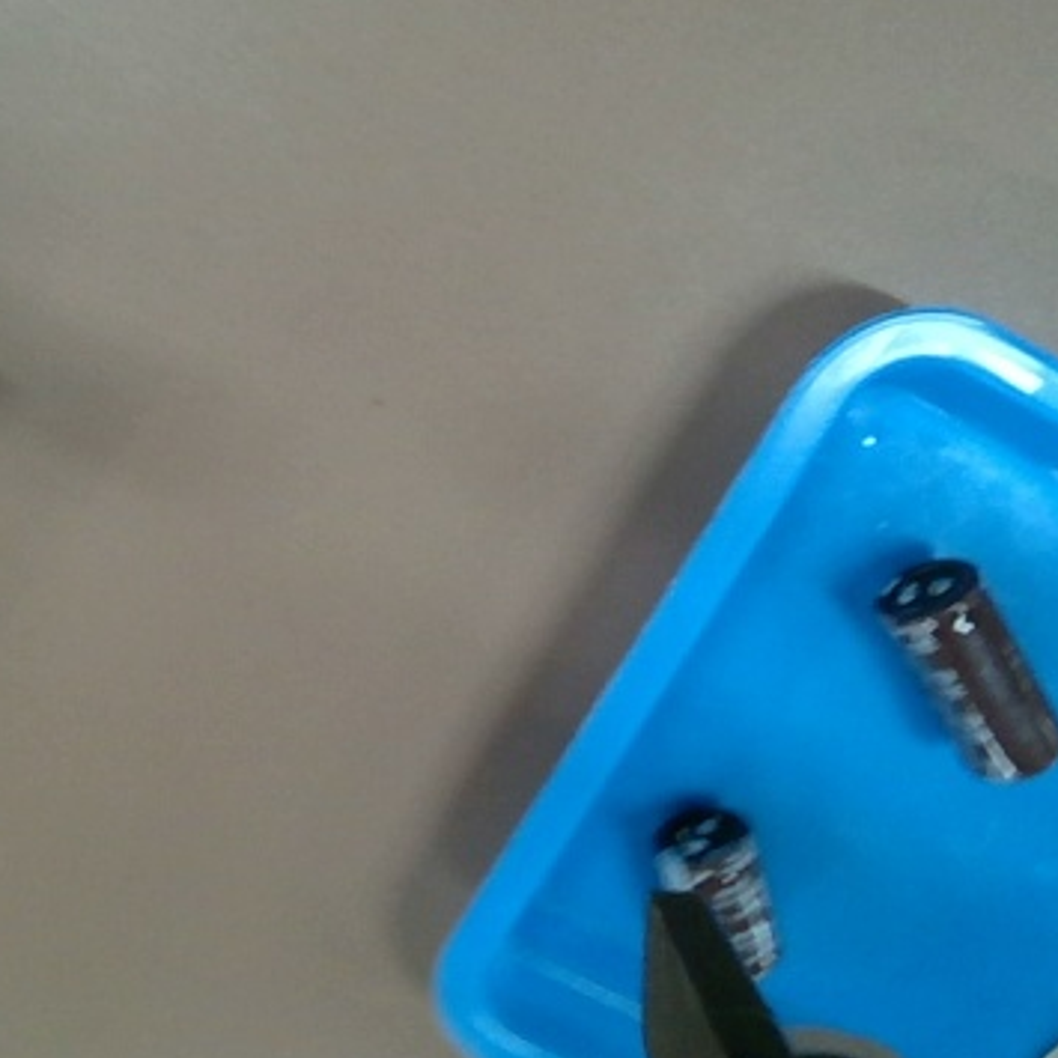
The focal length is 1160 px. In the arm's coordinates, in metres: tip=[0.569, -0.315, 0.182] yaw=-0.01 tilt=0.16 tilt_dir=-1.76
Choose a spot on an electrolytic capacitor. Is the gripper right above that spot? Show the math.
Electrolytic capacitor: at (707, 847)
Where the gripper would land: (359, 571)
Offset right in the picture ≈ 0.103 m
Offset up in the picture ≈ -0.080 m
Picture right, in the arm's axes = (cos(yaw), sin(yaw)) = (cos(-0.01), sin(-0.01)) = (1.000, -0.010)
Picture up, in the arm's axes = (-sin(yaw), cos(yaw)) = (0.010, 1.000)
Move = offset right × picture right + offset up × picture up = 0.103 × (1.000, -0.010) + (-0.080) × (0.010, 1.000) = (0.102, -0.081) m
Target = tip + move = (0.569, -0.315) + (0.102, -0.081) = (0.671, -0.396) m
Distance to move = √(0.102² + (-0.081)²) = 0.130 m
Lined up (within 0.02 m)? 0.130 ≥ 0.02, so no
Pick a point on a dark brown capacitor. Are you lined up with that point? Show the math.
Dark brown capacitor: at (940, 609)
Where the gripper would land: (359, 571)
Offset right in the picture ≈ 0.160 m
Offset up in the picture ≈ -0.003 m
Picture right, in the arm's axes = (cos(yaw), sin(yaw)) = (cos(-0.01), sin(-0.01)) = (1.000, -0.010)
Picture up, in the arm's axes = (-sin(yaw), cos(yaw)) = (0.010, 1.000)
Move = offset right × picture right + offset up × picture up = 0.160 × (1.000, -0.010) + (-0.003) × (0.010, 1.000) = (0.160, -0.005) m
Target = tip + move = (0.569, -0.315) + (0.160, -0.005) = (0.729, -0.320) m
Distance to move = √(0.160² + (-0.005)²) = 0.160 m
Lined up (within 0.02 m)? 0.160 ≥ 0.02, so no
